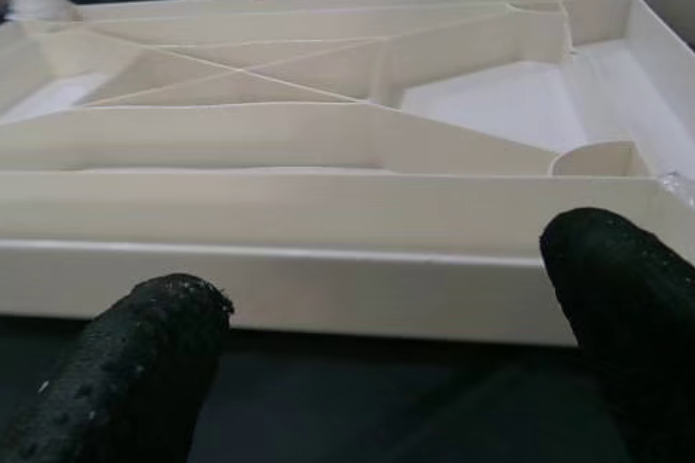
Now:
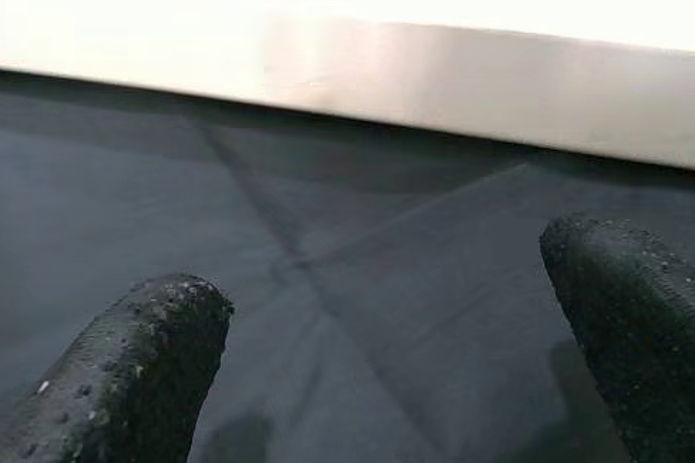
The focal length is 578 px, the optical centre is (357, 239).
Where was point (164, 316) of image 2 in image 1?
on the gripper
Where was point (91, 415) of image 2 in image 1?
on the gripper
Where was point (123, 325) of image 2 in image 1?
on the gripper
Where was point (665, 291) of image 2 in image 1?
on the gripper
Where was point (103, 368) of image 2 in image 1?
on the gripper
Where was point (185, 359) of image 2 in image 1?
on the gripper
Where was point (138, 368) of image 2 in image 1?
on the gripper
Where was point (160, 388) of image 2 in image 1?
on the gripper
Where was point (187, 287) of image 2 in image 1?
on the gripper
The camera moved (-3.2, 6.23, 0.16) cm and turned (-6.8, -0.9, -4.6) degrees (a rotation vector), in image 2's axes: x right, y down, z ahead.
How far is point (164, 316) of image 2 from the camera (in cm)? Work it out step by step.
In image 1: it moves with the camera, so can't triangulate
Depth by eye ≈ 7.8 cm
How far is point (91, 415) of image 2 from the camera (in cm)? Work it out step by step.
In image 1: it moves with the camera, so can't triangulate
Depth by eye ≈ 6.2 cm
